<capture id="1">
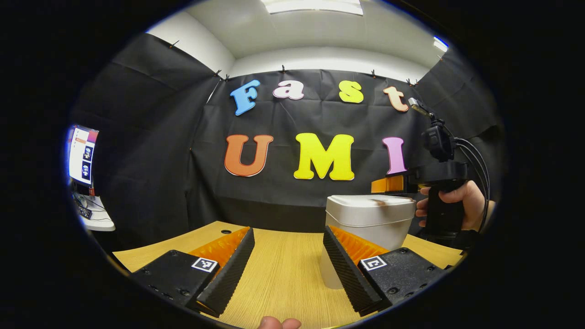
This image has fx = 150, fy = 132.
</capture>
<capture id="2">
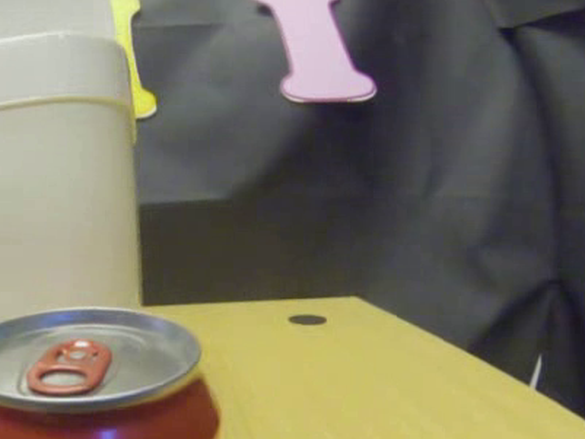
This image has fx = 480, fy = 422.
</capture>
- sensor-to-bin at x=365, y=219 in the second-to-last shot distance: 9 in
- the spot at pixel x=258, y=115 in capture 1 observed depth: 34 in
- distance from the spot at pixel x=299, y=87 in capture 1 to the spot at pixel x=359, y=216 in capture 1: 39 in
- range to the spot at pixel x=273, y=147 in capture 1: 32 in
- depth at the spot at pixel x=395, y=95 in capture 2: 32 in
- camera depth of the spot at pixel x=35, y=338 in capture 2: 3 in
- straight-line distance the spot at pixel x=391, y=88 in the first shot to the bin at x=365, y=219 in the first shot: 48 in
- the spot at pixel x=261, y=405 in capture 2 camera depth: 15 in
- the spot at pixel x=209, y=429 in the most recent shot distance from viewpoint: 3 in
